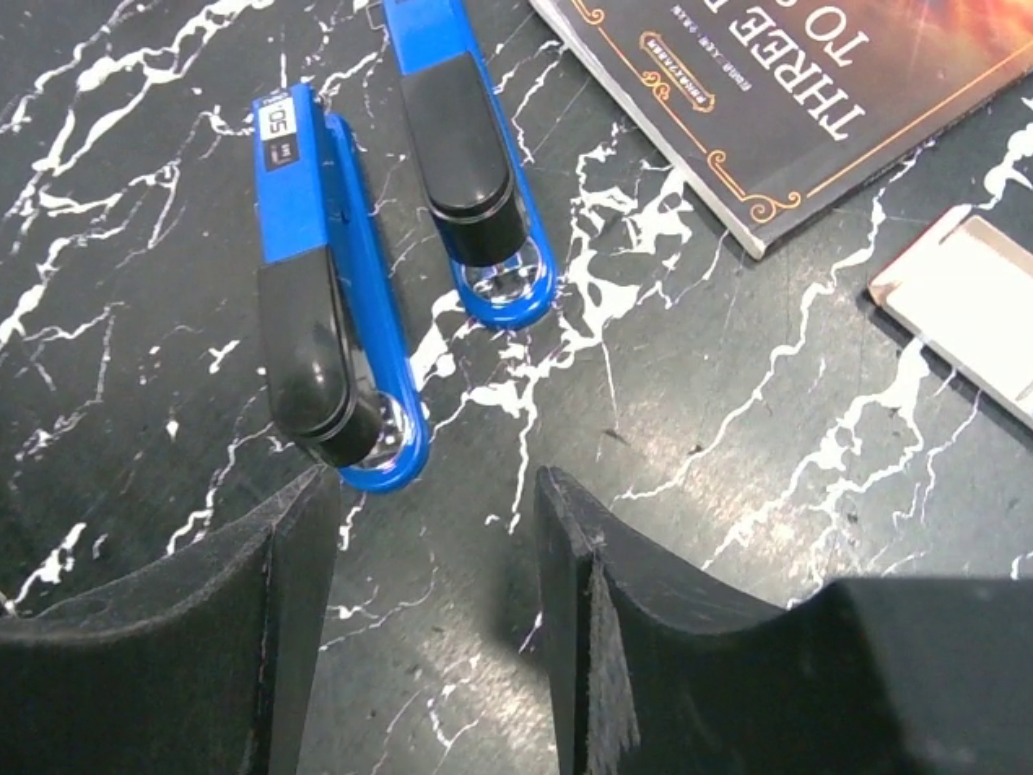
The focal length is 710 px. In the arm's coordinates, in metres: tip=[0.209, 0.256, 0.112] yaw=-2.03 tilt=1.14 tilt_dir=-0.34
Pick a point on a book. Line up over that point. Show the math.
Book: at (781, 93)
Where the gripper would land: (512, 520)
Gap right in the image ~ 0.100 m
Gap up in the image ~ 0.142 m
Image right, in the arm's axes = (cos(yaw), sin(yaw)) = (cos(-2.03), sin(-2.03)) = (-0.443, -0.896)
Image up, in the arm's axes = (-sin(yaw), cos(yaw)) = (0.896, -0.443)
Move = gap right * image right + gap up * image up = 0.100 * (-0.443, -0.896) + 0.142 * (0.896, -0.443) = (0.083, -0.153) m
New position = tip + move = (0.209, 0.256) + (0.083, -0.153) = (0.292, 0.103) m
Distance to move = sqrt(0.083**2 + (-0.153)**2) = 0.174 m
Already lined up (within 0.02 m)? 0.174 >= 0.02, so no
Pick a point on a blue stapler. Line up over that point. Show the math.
Blue stapler: at (340, 383)
Where the gripper would land: (512, 520)
Gap right in the image ~ -0.038 m
Gap up in the image ~ 0.034 m
Image right, in the arm's axes = (cos(yaw), sin(yaw)) = (cos(-2.03), sin(-2.03)) = (-0.443, -0.896)
Image up, in the arm's axes = (-sin(yaw), cos(yaw)) = (0.896, -0.443)
Move = gap right * image right + gap up * image up = -0.038 * (-0.443, -0.896) + 0.034 * (0.896, -0.443) = (0.047, 0.019) m
New position = tip + move = (0.209, 0.256) + (0.047, 0.019) = (0.256, 0.275) m
Distance to move = sqrt(0.047**2 + 0.019**2) = 0.051 m
Already lined up (within 0.02 m)? 0.051 >= 0.02, so no
